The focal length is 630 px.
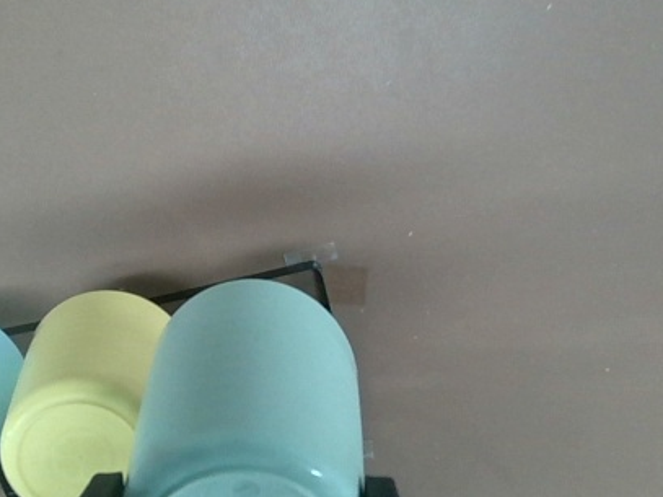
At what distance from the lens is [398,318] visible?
0.38 m

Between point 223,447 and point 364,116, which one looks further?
point 364,116

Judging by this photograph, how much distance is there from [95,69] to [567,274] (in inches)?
11.39

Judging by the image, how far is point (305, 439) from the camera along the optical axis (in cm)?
13.9

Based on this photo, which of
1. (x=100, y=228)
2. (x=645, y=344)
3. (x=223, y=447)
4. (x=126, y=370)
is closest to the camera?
(x=223, y=447)

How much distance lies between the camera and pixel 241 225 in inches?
14.05

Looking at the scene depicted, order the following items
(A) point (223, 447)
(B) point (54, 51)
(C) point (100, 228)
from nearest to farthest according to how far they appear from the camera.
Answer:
(A) point (223, 447)
(B) point (54, 51)
(C) point (100, 228)

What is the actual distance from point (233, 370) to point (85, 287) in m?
0.23

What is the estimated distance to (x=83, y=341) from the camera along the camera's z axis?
0.762 ft

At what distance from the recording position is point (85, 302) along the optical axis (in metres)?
0.26

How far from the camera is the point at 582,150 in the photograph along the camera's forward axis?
36.0cm

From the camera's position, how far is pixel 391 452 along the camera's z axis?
39.6cm

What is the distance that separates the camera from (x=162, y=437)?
140 millimetres

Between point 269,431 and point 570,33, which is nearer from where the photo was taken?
point 269,431

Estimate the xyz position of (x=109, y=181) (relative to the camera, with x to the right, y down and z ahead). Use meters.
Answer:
(-0.124, -0.037, 0.346)

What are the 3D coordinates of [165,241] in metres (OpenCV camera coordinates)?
(-0.095, -0.004, 0.356)

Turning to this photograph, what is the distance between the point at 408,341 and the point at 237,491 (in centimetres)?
25.8

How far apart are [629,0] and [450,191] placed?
0.13 meters

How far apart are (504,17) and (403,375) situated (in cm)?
20.8

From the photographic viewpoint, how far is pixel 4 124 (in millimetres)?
335

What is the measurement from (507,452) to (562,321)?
0.09 metres

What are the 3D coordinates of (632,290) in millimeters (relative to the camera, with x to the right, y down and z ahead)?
(177, 25, 381)

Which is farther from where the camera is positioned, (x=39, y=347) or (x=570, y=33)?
(x=570, y=33)
